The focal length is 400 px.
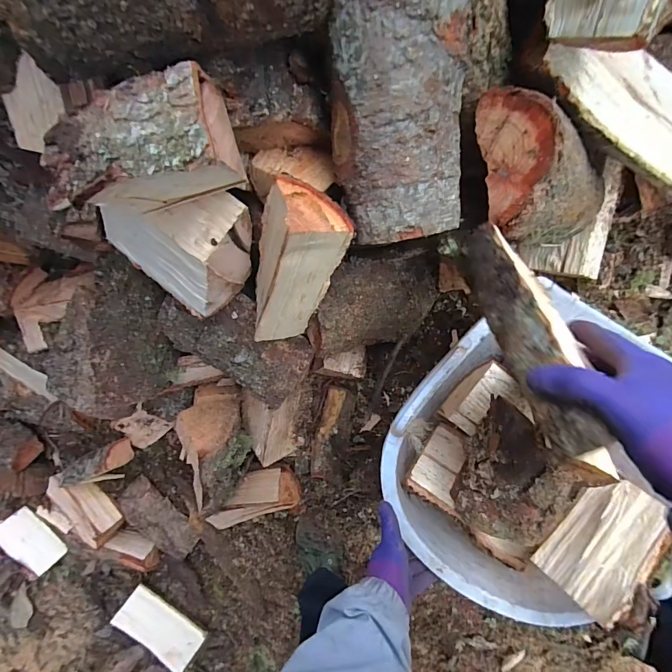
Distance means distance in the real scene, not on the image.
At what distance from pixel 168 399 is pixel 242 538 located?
43.1 centimetres

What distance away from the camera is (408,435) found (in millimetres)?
554

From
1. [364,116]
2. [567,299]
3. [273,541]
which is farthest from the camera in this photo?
[273,541]

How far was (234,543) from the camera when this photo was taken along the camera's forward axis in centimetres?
100.0

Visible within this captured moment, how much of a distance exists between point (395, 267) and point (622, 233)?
13.74 inches

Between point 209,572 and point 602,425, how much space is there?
3.647 feet

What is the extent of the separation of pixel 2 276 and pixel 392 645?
2.725 feet

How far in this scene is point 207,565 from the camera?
3.535 ft

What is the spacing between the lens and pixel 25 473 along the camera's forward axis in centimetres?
104.4

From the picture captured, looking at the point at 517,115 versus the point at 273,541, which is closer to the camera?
the point at 517,115

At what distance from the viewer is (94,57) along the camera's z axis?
1.049ft

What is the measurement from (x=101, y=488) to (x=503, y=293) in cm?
113.4

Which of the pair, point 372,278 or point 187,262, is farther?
point 372,278

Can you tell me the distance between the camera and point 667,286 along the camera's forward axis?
0.59 meters

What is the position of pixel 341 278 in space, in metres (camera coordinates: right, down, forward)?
(0.008, -0.078, 0.541)

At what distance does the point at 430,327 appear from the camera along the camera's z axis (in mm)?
649

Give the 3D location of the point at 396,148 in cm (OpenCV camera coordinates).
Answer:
(5.4, -16.7, 35.5)

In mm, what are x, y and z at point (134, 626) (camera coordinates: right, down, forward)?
(-538, 775, 1061)

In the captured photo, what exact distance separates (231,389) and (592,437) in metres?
0.64

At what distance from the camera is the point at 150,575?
3.685 feet

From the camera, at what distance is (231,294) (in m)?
0.51

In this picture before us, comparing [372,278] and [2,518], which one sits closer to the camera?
[372,278]

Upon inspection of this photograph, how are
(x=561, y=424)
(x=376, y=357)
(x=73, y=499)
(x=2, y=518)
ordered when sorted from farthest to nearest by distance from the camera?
(x=2, y=518)
(x=73, y=499)
(x=376, y=357)
(x=561, y=424)
